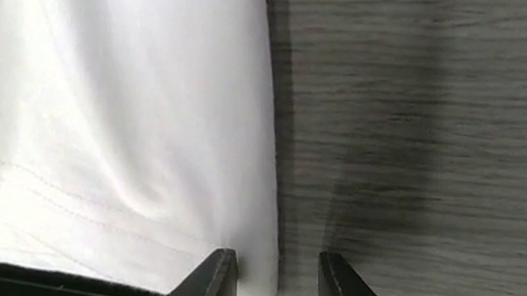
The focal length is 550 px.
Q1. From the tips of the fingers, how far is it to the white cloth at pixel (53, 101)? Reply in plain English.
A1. I estimate 7.5 cm.

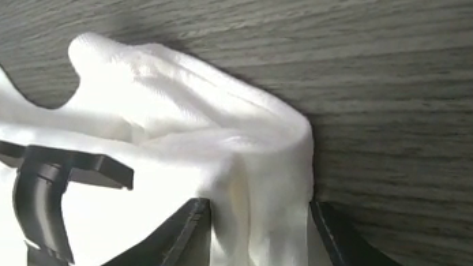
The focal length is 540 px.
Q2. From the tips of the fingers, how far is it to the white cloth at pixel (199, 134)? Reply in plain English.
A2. I estimate 3.0 cm.

